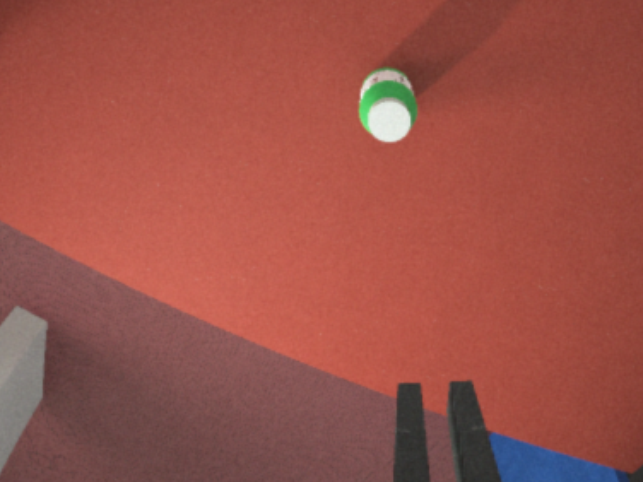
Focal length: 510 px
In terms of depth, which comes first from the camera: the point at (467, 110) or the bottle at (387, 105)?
The bottle at (387, 105)
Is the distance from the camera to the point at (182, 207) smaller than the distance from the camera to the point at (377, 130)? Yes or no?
No
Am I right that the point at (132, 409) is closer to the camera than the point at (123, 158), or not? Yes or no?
No
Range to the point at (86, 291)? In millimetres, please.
1498mm
